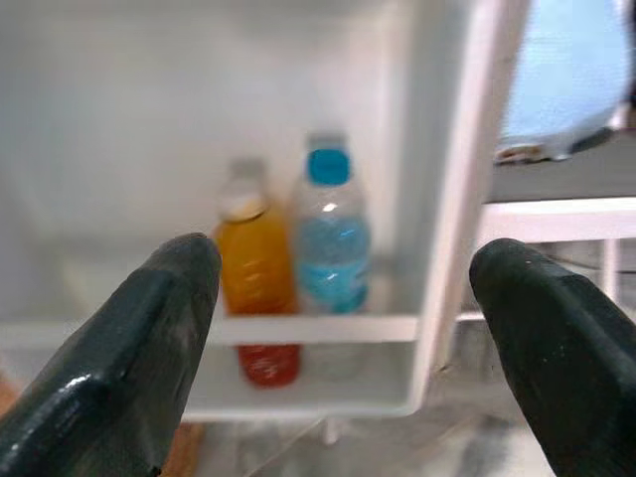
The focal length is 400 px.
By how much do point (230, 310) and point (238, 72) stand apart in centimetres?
17.8

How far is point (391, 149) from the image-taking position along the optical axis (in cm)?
29.1

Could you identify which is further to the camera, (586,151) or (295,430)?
(295,430)

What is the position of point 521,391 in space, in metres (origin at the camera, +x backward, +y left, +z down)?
(-0.080, -0.040, 0.031)

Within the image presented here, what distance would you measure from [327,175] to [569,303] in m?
0.201

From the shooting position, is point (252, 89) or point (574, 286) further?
point (252, 89)

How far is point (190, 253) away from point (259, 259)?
0.681ft

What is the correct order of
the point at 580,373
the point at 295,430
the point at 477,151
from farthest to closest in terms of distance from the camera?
the point at 295,430 → the point at 477,151 → the point at 580,373

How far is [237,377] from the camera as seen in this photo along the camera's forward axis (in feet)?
1.268

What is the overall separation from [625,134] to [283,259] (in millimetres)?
437

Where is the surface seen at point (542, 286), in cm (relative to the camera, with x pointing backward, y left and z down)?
(-7.4, -4.1, 1.0)

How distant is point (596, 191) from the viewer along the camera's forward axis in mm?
384

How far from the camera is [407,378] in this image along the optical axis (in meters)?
0.315

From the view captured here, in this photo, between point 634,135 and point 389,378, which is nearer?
point 389,378

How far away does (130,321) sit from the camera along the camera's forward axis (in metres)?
0.062

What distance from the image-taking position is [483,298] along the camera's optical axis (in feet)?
0.320

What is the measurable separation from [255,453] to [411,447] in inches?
9.98

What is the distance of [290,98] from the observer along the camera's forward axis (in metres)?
0.276

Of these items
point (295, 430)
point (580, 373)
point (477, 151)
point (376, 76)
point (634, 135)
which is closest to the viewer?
point (580, 373)

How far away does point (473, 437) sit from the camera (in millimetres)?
659

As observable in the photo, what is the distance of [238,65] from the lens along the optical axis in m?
0.264

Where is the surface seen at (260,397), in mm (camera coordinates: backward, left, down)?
(-373, 53, 152)

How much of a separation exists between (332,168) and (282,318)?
0.394 ft
